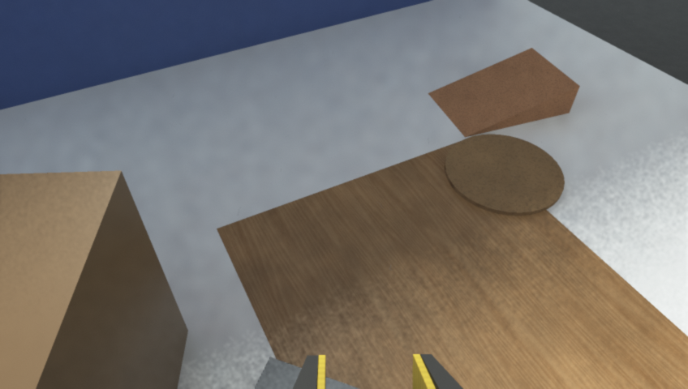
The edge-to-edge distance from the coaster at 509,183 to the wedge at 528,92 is 0.6 cm.
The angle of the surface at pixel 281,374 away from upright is 90 degrees.
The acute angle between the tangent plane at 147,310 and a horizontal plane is 90 degrees.
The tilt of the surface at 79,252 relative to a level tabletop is 0 degrees.
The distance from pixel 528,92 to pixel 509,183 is 12.5 cm.
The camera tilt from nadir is 45 degrees.
